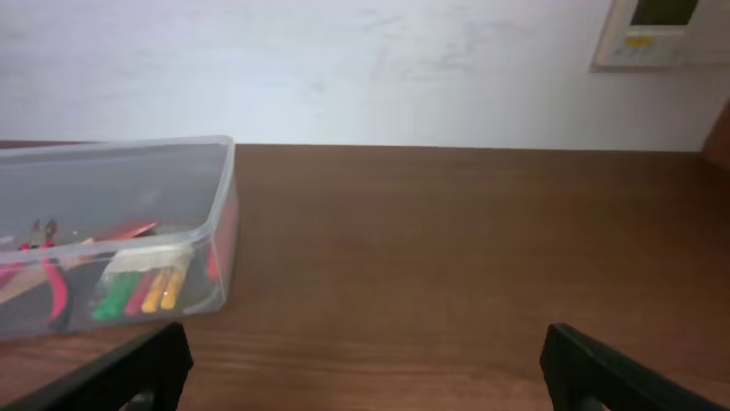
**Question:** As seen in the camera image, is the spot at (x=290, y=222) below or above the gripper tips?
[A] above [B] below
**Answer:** A

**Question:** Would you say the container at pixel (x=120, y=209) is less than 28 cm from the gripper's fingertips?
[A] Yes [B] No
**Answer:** B

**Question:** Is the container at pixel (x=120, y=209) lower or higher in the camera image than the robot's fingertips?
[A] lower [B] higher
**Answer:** B

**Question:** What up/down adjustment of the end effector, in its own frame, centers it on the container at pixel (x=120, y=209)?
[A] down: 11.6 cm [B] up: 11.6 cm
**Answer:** A

